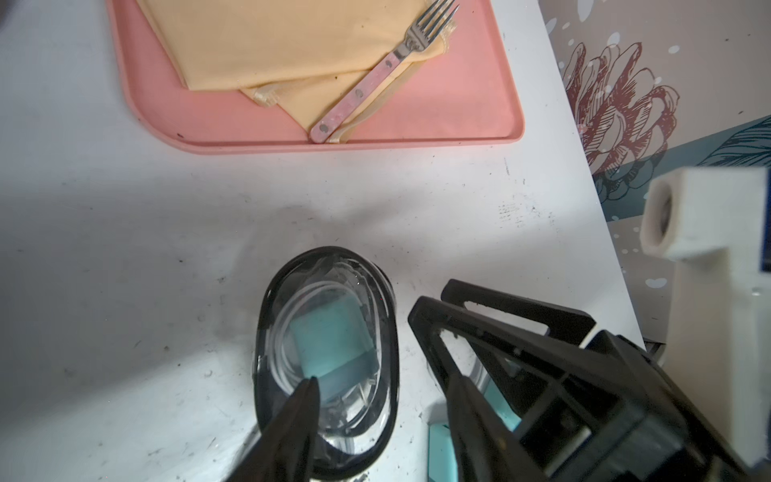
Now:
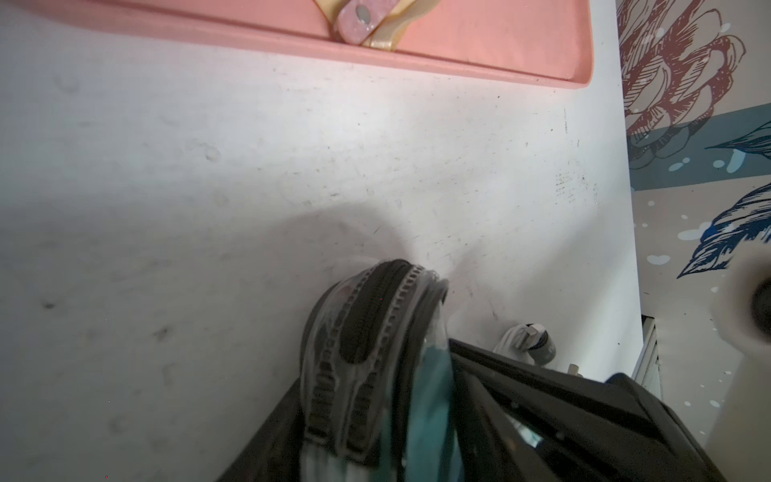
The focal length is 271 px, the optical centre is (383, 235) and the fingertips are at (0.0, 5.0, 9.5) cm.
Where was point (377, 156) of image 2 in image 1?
[338, 197]
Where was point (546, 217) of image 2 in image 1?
[489, 237]
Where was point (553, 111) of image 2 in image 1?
[492, 160]
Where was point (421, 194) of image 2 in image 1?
[369, 219]
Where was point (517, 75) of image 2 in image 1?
[444, 142]
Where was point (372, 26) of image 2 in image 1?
[329, 133]
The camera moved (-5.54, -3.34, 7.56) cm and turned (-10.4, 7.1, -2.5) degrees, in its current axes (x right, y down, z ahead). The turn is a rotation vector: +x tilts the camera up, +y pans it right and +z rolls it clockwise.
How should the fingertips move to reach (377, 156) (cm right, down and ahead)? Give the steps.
In image 1: (338, 197)
Lens distortion: small
Corrected for the turn = (338, 197) rotated by (10.4, -7.1, 2.5) degrees = (303, 140)
Disparity in x = 303 - 377 = -74 px
Pixels from centre = 303 - 383 = -80 px
Depth = (focal length * move right - pixels from centre * move ahead) / disparity = (271 * (-5.54) - (-80) * 7.56) / (-74) = (-1501.34 - (-604.8)) / (-74) = -896.54 / (-74) = 12.1 cm
Right of the camera ≈ -0.3 cm
Down from the camera ≈ -3.3 cm
Offset = (right, down, depth) - fingertips = (-0.3, -3.3, 12.1) - (0.0, 5.0, 9.5) = (-0.3, -8.3, 2.6) cm
Would closing now pinch that exact spot? no
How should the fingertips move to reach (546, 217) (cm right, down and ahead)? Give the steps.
In image 1: (489, 237)
Lens distortion: small
Corrected for the turn = (489, 237) rotated by (10.4, -7.1, 2.5) degrees = (454, 192)
Disparity in x = 454 - 546 = -92 px
Pixels from centre = 454 - 383 = 71 px
Depth = (focal length * move right - pixels from centre * move ahead) / disparity = (271 * (-5.54) - 71 * 7.56) / (-92) = (-1501.34 - 536.76) / (-92) = -2038.1 / (-92) = 22.2 cm
Right of the camera = (x - centre x) * depth / focal length = (546 - 383) * 22.2 / 271 = 13.4 cm
Down from the camera = (y - centre y) * depth / focal length = (217 - 235) * 22.2 / 271 = -1.5 cm
Offset = (right, down, depth) - fingertips = (13.4, -1.5, 22.2) - (0.0, 5.0, 9.5) = (13.4, -6.5, 12.7) cm
Would closing now pinch that exact spot? no
